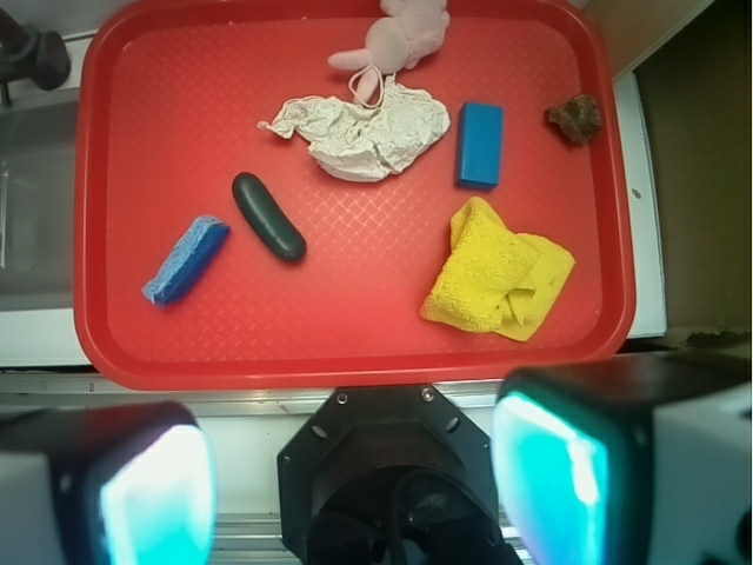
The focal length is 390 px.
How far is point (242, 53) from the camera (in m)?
0.30
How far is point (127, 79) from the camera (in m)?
0.30
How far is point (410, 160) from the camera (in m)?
0.29
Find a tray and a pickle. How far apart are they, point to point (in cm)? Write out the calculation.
Tray: at (353, 341), depth ~ 28.6 cm
Pickle: at (268, 215), depth ~ 27.3 cm
Offset in the image plane ~ 10.8 cm
Depth offset = 28.6 - 27.3 = 1.3 cm
Total distance = sqrt(offset in the image plane**2 + depth offset**2) = sqrt(10.8**2 + 1.3**2) = 10.9 cm
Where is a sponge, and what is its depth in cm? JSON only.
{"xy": [186, 259], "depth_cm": 26.0}
